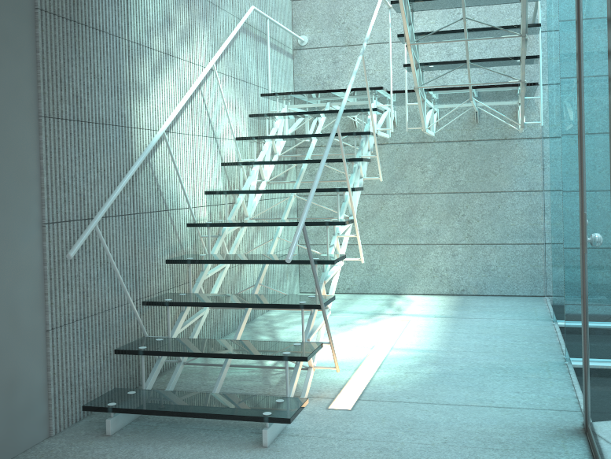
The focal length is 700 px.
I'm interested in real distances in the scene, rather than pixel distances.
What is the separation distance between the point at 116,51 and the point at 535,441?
2369 mm

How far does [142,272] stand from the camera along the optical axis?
3365 mm

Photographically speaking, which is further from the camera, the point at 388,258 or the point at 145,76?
the point at 388,258

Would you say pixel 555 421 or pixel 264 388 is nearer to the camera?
pixel 555 421

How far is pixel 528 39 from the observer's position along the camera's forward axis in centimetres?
519

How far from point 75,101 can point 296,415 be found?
4.97 ft

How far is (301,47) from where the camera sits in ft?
18.6

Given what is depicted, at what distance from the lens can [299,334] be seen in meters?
4.32

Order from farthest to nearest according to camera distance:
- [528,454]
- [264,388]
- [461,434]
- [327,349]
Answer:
[327,349], [264,388], [461,434], [528,454]

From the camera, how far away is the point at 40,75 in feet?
8.62

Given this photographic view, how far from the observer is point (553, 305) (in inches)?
172

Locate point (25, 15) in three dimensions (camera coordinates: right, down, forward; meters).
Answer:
(-1.03, -0.79, 2.56)

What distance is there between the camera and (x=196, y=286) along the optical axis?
3432mm

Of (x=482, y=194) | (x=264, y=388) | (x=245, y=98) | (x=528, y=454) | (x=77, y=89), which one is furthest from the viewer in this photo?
(x=482, y=194)

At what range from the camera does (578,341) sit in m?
2.83

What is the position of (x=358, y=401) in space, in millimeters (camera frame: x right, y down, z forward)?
(226, 729, 3007)

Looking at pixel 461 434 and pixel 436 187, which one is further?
pixel 436 187

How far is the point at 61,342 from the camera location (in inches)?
109

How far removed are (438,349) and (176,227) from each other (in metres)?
1.56

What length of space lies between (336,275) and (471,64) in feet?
5.35

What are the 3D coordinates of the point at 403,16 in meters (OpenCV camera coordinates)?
(0.53, -1.15, 3.68)

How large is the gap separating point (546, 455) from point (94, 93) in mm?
2256

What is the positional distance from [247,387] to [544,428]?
133cm
